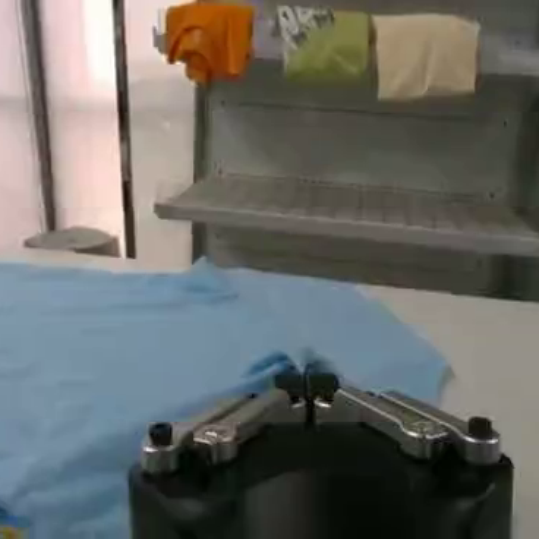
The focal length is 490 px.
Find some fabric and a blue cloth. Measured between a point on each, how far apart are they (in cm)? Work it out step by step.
Fabric: at (425, 44), depth ~ 93.9 cm
Blue cloth: at (2, 371), depth ~ 35.8 cm
Gap in the image plane ~ 70.6 cm
Depth gap = 93.9 - 35.8 = 58.1 cm
Total distance = sqrt(gap in the image plane**2 + depth gap**2) = sqrt(70.6**2 + 58.1**2) = 91.4 cm
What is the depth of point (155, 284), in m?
0.528
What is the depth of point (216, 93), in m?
1.388
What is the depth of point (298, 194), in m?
1.285
